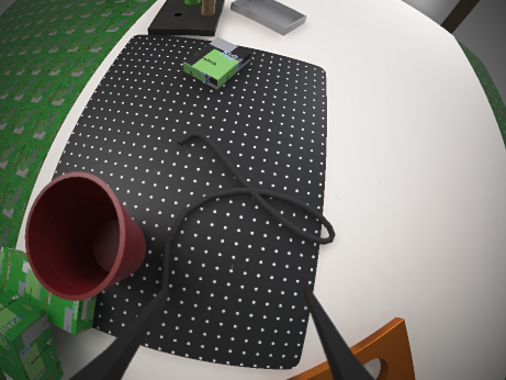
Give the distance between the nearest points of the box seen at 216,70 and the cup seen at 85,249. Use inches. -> 6.2
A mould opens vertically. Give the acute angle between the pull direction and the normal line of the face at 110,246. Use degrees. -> 0
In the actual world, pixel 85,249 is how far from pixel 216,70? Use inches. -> 8.5
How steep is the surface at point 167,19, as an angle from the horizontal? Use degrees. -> 0
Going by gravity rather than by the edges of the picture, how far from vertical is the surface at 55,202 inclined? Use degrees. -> 9
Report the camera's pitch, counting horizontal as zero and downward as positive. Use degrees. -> 70
